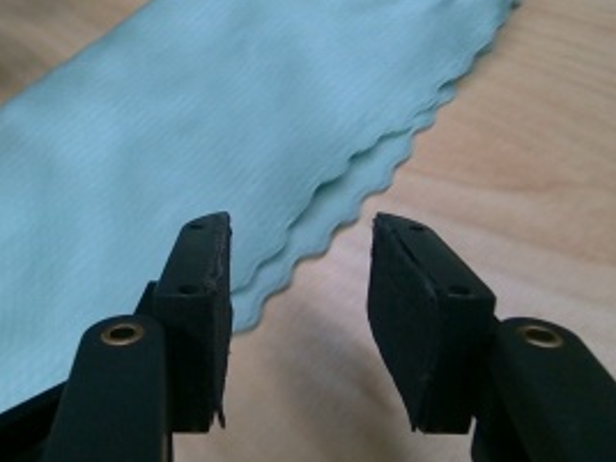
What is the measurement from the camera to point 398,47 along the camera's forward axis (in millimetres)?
181

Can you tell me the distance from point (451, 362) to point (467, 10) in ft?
0.521

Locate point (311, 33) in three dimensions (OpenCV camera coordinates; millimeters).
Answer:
(1, -74, 189)

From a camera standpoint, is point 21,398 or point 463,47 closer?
point 21,398

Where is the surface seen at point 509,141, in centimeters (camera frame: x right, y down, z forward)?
(5.9, -2.7, 15.5)

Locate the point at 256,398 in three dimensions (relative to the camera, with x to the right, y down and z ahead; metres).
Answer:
(-0.013, 0.040, 0.119)

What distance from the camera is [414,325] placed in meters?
0.074

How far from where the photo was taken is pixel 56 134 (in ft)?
0.553

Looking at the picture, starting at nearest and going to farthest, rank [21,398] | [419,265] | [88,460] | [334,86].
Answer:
[88,460]
[419,265]
[21,398]
[334,86]

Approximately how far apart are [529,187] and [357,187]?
48 mm

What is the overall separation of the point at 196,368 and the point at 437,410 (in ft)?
0.114

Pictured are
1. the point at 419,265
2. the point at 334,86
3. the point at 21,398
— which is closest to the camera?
the point at 419,265

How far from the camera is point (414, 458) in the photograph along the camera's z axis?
0.361ft

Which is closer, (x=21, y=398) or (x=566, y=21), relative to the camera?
(x=21, y=398)

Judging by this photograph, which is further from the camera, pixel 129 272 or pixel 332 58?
pixel 332 58

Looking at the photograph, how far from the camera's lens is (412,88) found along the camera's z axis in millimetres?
169

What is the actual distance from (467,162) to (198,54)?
0.104 metres

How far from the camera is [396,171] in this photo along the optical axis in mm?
152

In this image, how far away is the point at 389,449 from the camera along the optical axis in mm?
112

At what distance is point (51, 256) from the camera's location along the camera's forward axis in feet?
0.472

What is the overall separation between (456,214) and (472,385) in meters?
0.079

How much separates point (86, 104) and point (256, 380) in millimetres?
118

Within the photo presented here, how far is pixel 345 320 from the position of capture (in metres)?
0.128
